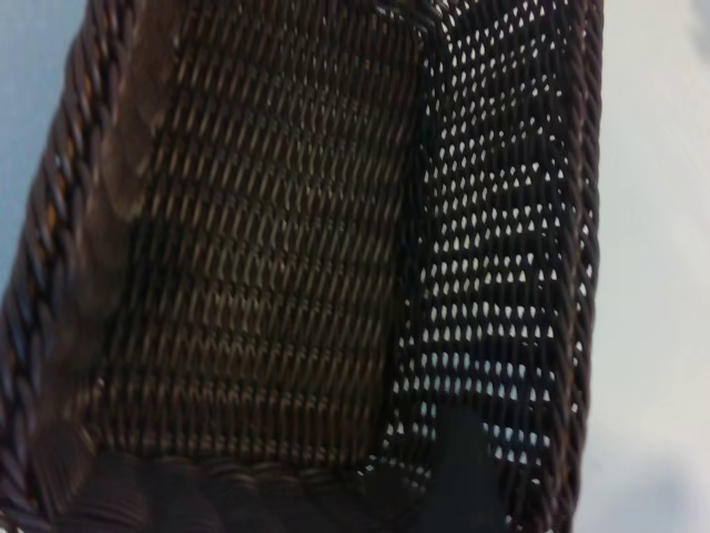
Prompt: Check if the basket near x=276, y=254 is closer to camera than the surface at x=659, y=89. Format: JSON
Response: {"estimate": true}

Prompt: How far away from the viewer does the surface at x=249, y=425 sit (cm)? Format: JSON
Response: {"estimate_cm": 19.7}

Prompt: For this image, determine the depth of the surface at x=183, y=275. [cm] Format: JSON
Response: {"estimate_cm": 19.5}

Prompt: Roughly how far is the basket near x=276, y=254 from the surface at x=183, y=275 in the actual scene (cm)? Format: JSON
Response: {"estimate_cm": 3.4}

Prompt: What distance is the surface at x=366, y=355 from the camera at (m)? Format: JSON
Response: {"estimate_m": 0.220}

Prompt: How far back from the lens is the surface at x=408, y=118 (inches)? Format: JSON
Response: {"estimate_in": 9.6}

